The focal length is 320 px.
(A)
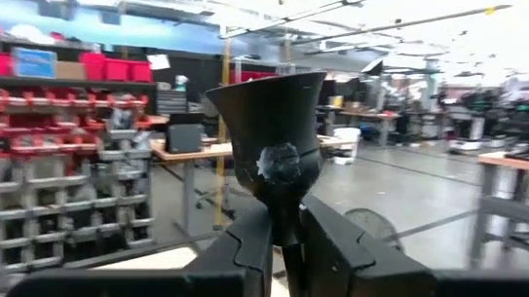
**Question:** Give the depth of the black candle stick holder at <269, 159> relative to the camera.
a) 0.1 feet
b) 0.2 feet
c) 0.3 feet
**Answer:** c

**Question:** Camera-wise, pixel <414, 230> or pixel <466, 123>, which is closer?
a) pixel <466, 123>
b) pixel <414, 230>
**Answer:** b

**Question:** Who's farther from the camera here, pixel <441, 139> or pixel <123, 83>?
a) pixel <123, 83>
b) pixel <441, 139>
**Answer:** b

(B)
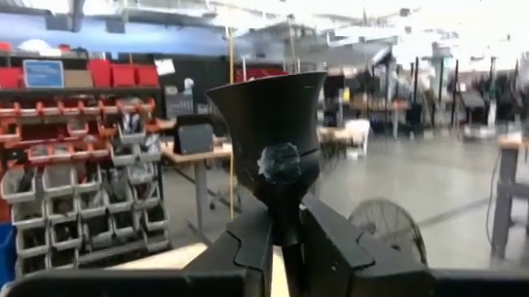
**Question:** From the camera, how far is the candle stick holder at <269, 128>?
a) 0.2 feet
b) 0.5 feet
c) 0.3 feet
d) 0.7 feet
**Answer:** c

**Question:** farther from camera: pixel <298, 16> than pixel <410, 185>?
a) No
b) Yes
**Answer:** b

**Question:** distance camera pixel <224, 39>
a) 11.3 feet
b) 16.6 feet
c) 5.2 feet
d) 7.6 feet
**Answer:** b

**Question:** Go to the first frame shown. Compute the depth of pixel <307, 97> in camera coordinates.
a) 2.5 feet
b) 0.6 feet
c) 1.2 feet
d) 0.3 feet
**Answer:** d

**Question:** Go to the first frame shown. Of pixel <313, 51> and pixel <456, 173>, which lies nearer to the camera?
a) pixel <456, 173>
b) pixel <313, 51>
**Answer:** a

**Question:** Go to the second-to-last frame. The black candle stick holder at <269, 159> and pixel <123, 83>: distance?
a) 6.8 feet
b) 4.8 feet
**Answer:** a

